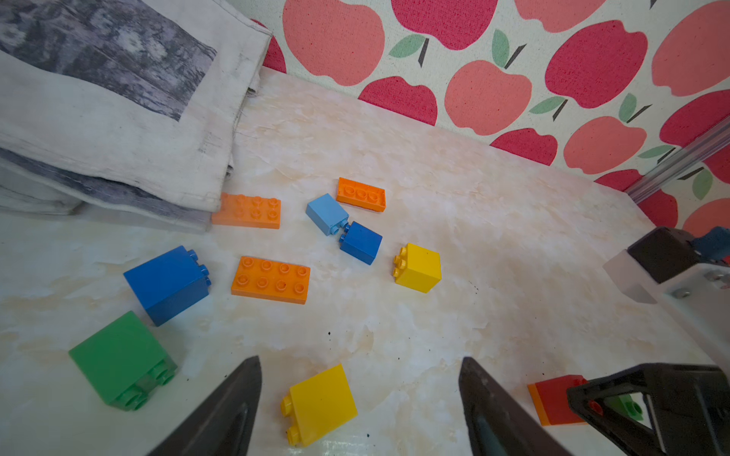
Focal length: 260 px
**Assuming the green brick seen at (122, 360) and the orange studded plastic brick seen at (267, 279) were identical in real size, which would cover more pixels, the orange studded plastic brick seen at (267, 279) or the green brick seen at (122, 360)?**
The green brick

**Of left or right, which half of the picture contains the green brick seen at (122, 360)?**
Left

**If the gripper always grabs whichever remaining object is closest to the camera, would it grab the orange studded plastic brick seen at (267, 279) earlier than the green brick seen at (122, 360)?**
No

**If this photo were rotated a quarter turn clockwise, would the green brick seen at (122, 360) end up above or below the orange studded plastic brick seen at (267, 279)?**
Above

